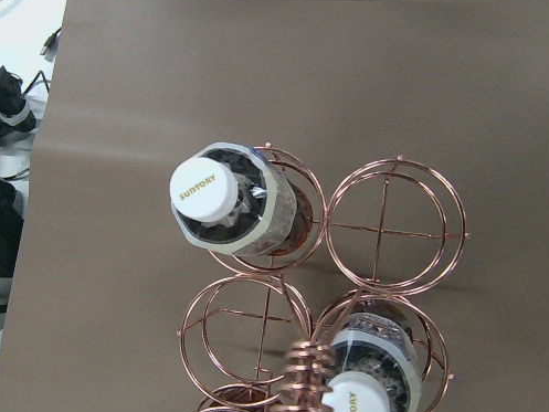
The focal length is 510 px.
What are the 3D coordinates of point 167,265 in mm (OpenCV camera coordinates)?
(-111, 62, 525)

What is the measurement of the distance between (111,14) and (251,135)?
21.0 cm

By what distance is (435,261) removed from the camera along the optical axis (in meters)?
0.492

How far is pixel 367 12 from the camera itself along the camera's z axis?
0.536 m

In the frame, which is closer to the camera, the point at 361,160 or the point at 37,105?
the point at 361,160

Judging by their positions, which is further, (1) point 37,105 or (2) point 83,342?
(1) point 37,105

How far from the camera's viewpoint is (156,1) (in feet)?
1.833

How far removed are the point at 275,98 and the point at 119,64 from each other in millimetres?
175

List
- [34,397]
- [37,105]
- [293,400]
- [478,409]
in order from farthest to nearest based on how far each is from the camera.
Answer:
[37,105] > [34,397] > [478,409] > [293,400]

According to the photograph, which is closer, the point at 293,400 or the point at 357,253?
the point at 293,400

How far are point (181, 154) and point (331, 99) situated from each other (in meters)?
0.165

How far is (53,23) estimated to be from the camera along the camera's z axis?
2.210 feet

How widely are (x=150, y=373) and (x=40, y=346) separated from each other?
124 millimetres

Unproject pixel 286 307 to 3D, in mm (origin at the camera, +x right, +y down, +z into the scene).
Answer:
(12, 101, 510)

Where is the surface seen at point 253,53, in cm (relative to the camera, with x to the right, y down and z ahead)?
(-2.2, -16.0, 54.2)

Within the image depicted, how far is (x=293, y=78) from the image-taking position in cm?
53.6

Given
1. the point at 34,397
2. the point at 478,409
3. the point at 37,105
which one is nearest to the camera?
the point at 478,409

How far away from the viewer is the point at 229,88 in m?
0.541

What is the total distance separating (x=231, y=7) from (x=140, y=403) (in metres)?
0.424

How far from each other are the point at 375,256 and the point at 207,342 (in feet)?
0.613

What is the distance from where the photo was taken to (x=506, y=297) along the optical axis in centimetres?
49.3

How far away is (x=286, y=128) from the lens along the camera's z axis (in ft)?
1.740

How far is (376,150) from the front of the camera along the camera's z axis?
52.0 cm
